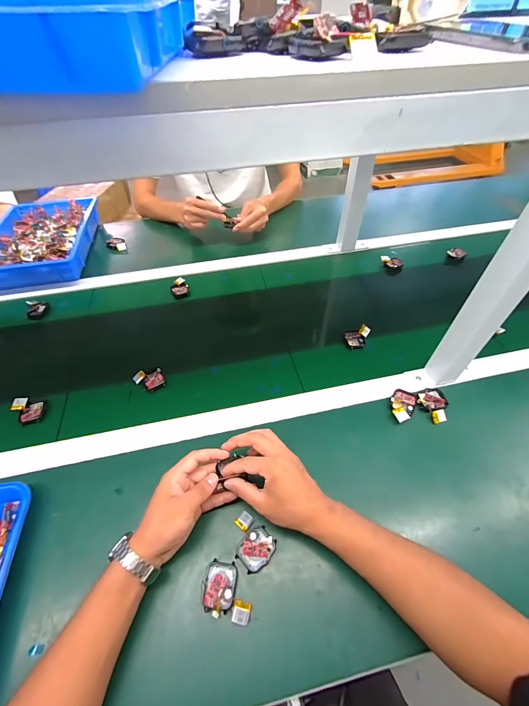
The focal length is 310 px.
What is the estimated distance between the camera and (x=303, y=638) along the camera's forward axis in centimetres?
33.3

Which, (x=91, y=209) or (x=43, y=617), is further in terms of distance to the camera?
(x=91, y=209)

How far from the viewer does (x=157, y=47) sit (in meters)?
0.19

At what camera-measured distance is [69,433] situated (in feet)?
1.61

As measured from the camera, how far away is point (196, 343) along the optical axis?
1171 millimetres

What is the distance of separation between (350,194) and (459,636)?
0.74m

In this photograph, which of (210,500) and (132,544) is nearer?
(132,544)

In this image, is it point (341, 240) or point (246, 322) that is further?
point (246, 322)

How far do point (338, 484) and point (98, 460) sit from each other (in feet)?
1.17

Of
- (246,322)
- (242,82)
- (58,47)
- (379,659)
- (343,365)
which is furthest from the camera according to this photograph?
(246,322)

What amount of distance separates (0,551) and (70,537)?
0.07 meters

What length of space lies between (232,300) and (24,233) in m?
0.63

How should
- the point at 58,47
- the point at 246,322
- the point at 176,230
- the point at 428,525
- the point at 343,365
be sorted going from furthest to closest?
the point at 246,322
the point at 176,230
the point at 343,365
the point at 428,525
the point at 58,47

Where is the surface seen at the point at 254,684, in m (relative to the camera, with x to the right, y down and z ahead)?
(-0.010, 0.338, 0.312)

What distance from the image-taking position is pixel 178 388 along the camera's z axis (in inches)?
21.18

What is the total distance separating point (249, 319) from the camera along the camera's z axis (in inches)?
46.68

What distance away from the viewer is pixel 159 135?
21.8 cm

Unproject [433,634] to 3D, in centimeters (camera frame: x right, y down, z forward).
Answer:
(16.3, 27.2, 29.5)

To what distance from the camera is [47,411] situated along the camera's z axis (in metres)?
0.51

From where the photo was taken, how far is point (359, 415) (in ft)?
1.59

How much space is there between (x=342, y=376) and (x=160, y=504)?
391mm

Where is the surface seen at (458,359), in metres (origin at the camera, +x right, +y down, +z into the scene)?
(0.303, 0.010, 0.476)

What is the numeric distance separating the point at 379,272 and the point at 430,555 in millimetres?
602
